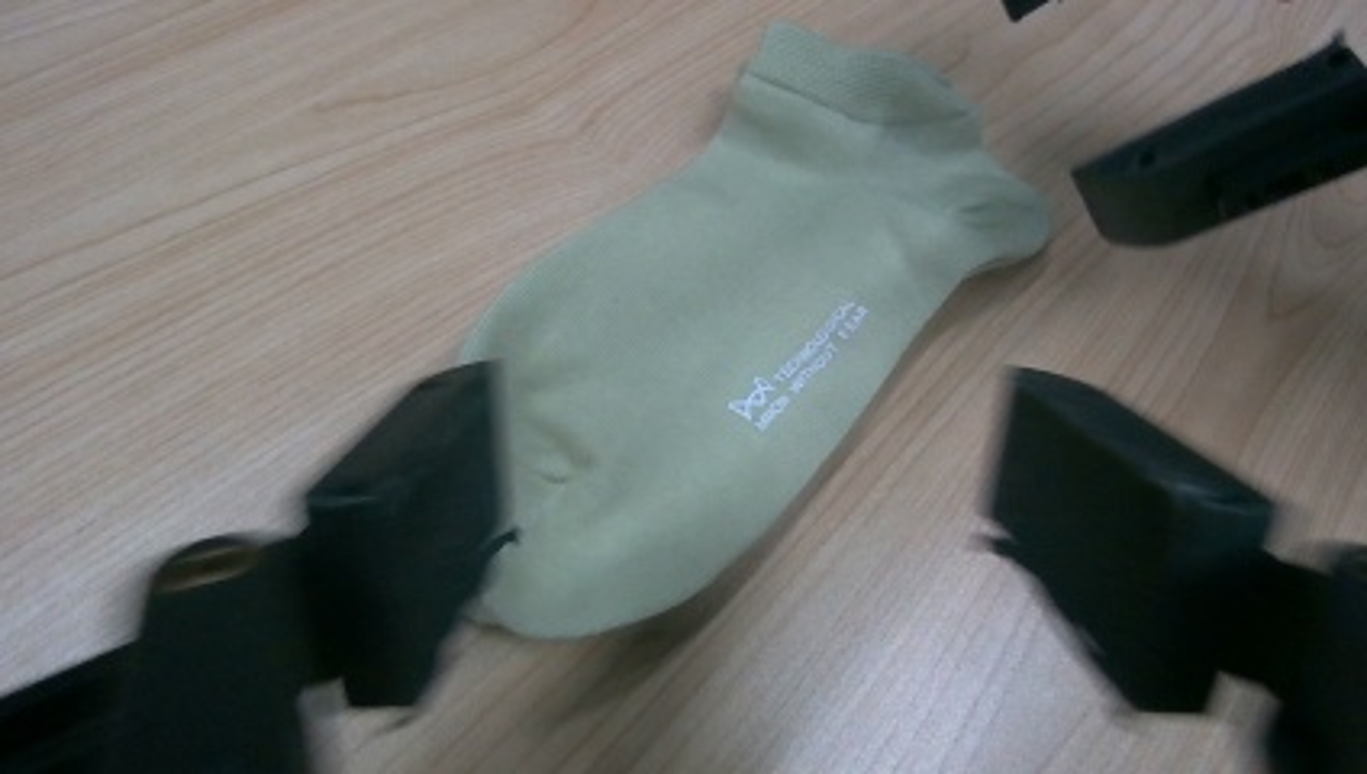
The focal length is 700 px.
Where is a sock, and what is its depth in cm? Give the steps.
Position in the image: (727, 372)
Edges: (588, 226), (823, 460)
Apparent size = √((823 - 588)² + (460 - 226)²) = 332 px
Physical size ≈ 8.0 cm
Distance = focal length × physical size / apparent size = 700 × 8.0 / 332 = 16.9 cm
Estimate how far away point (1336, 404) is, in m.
0.20
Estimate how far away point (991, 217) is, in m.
0.20
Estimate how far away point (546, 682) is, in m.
0.13
